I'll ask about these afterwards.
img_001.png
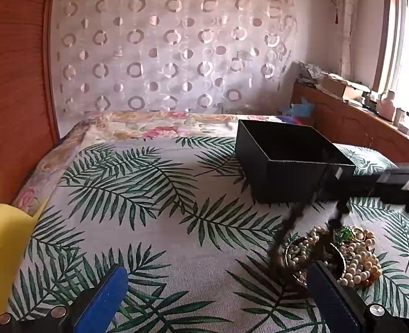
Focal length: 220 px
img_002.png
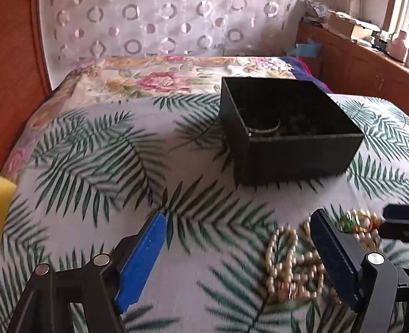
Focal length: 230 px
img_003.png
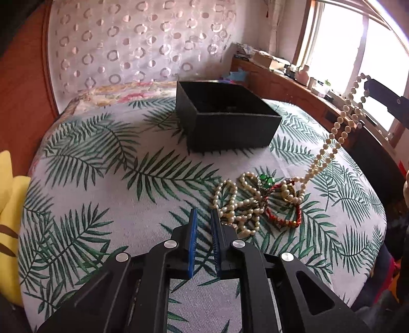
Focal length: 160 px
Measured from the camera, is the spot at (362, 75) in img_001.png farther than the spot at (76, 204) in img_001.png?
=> Yes
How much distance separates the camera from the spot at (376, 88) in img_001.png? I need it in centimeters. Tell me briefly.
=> 149.1 centimetres.
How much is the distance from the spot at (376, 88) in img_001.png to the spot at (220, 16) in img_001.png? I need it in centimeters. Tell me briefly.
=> My estimate is 154.8 centimetres.
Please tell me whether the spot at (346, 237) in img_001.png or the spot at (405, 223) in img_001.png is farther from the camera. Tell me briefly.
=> Probably the spot at (405, 223) in img_001.png.
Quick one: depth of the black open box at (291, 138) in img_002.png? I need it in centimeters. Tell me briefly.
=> 17.7 centimetres or so.
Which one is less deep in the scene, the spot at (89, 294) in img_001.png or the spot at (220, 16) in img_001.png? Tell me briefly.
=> The spot at (89, 294) in img_001.png is closer.
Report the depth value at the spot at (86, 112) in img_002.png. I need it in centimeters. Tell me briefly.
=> It's roughly 31.1 centimetres from the lens.
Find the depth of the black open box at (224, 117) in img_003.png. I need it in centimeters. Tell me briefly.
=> Roughly 16.8 centimetres.
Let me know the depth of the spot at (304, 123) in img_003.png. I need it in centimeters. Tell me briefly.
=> Its depth is about 34.8 centimetres.
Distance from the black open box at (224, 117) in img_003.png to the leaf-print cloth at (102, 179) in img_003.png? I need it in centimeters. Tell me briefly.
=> Best guess: 15.7 centimetres.
